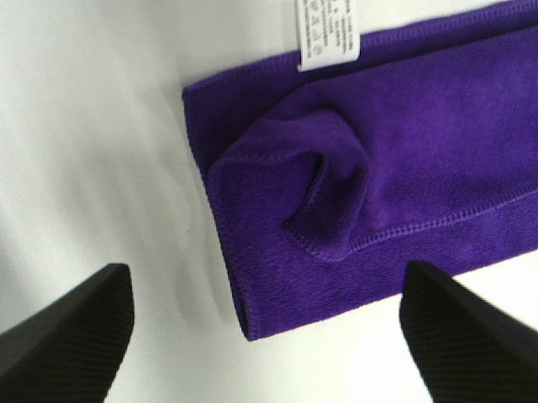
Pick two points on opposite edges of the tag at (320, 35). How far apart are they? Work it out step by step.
Actual span ≈ 2.8 cm
Edge pixels: (298, 36), (359, 34)
Span in the image = √((359 − 298)² + (36 − 34)²) = 61 px
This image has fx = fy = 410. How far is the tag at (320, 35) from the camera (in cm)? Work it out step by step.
Distance = focal length × actual span / span in the image = 410 × 2.8 / 61 = 18.8 cm
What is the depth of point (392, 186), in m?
0.20
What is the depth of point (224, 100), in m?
0.18
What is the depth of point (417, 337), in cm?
11.1
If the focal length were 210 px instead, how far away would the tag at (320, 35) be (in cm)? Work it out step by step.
Distance = focal length × actual span / span in the image = 210 × 2.8 / 61 = 9.6 cm
